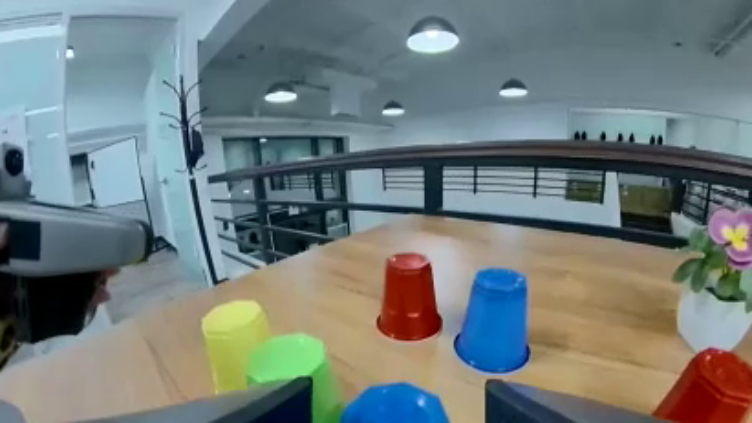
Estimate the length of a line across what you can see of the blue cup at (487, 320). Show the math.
Real size ≈ 5.4 cm
Edge pixels: (463, 320), (526, 320)
Size in pixels = 526 − 463 = 63 px
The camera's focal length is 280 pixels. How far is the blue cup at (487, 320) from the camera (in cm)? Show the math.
Distance from the camera = focal length × real size ÷ size in pixels = 280 × 5.4 ÷ 63 = 24.0 cm
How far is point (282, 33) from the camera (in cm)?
370.5
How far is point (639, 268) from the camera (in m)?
0.397
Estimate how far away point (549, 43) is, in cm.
419.6
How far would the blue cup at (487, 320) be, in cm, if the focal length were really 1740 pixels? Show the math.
Distance from the camera = focal length × real size ÷ size in pixels = 1740 × 5.4 ÷ 63 = 149.1 cm
